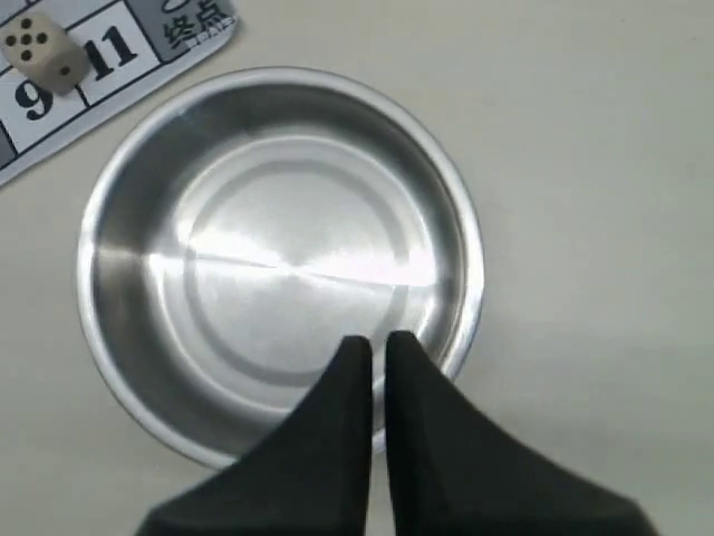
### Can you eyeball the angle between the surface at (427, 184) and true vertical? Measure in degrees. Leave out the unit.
15

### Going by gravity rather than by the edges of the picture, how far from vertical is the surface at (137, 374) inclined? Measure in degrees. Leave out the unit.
16

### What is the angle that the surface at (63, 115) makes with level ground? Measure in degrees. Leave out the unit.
0

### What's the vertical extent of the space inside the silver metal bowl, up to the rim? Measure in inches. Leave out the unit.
1.7

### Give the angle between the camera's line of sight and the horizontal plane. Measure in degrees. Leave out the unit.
85

